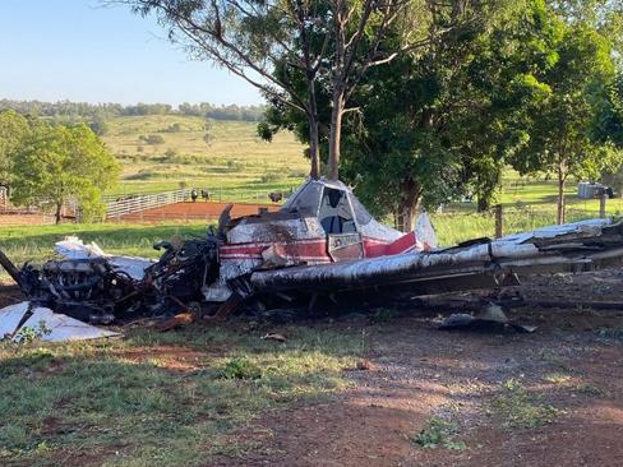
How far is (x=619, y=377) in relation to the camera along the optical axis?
769 centimetres

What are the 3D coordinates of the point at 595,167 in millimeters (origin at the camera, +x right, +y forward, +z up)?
(10487, 26272, 2427)

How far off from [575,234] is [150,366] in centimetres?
567

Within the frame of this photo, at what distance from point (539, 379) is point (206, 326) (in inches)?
198

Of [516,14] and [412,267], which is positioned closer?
[412,267]

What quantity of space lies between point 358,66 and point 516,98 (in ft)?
16.1

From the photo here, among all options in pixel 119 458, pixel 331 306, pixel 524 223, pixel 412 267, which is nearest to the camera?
pixel 119 458

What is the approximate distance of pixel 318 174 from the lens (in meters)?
19.7

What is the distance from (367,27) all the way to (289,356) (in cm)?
1469

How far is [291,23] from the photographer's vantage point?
2054 cm

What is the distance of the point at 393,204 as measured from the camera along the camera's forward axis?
74.0ft

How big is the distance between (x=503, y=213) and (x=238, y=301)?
13886 mm

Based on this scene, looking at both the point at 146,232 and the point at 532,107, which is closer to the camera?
the point at 532,107

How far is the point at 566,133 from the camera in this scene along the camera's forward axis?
23524 millimetres

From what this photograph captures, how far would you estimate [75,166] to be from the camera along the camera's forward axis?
5930 cm

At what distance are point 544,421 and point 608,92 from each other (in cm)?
854

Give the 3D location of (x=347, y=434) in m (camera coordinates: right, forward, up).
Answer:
(0.28, 5.47, -1.53)

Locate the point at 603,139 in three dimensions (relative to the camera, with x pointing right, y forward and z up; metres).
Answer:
(5.13, 12.51, 1.65)

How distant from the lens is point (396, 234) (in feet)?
46.3

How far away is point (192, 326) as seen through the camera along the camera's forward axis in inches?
417

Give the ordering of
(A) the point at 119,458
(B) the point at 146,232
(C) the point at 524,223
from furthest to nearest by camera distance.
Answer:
(B) the point at 146,232, (C) the point at 524,223, (A) the point at 119,458

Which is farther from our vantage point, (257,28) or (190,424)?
(257,28)

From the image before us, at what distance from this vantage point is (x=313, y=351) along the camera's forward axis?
8.82m
